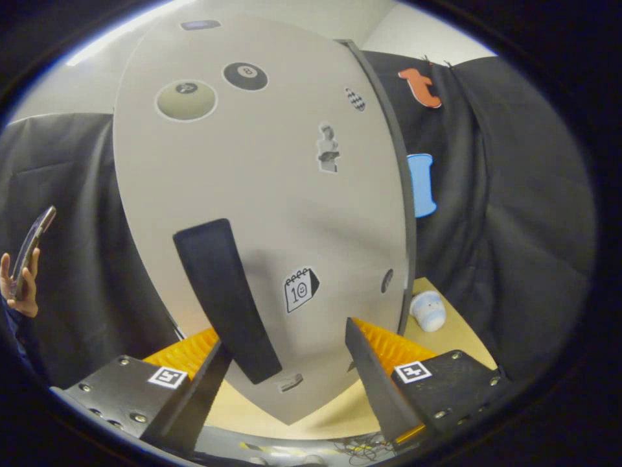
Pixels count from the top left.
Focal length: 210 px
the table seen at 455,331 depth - 576mm.
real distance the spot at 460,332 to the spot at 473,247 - 682mm.
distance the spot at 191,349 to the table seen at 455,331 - 856mm.
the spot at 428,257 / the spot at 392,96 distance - 958mm.
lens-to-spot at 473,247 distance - 995mm.
